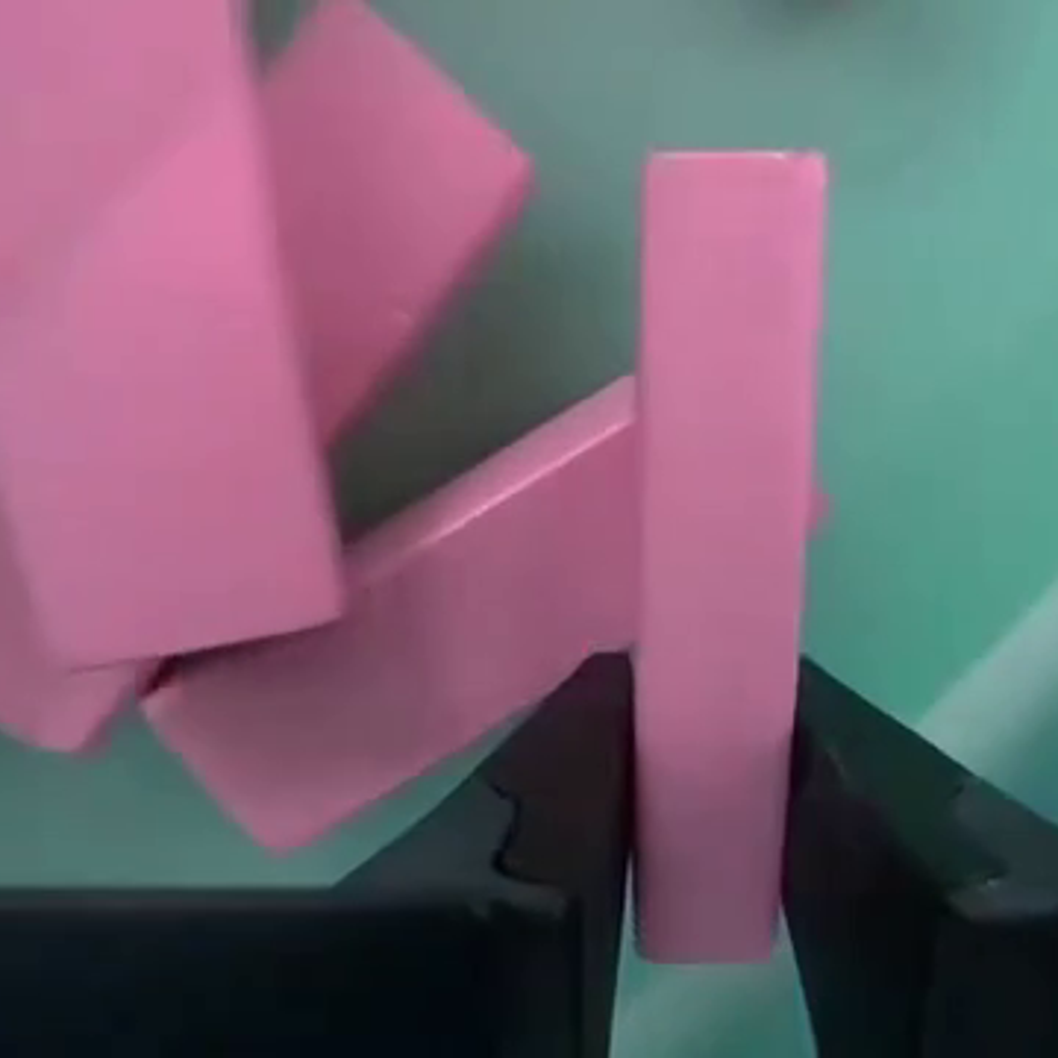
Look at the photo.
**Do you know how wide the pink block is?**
1.3 cm.

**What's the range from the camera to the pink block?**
7.7 cm.

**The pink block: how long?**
6.9 cm.

